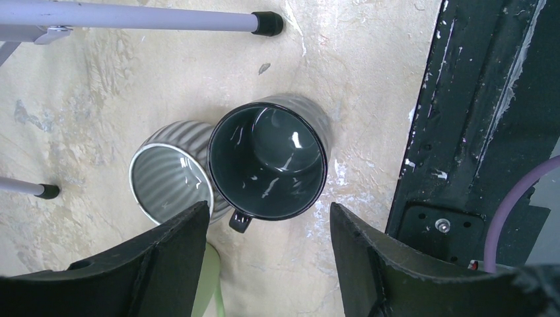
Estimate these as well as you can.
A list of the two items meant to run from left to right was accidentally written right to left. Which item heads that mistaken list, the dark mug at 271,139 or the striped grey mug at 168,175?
the dark mug
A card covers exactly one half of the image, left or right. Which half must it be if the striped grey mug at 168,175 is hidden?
left
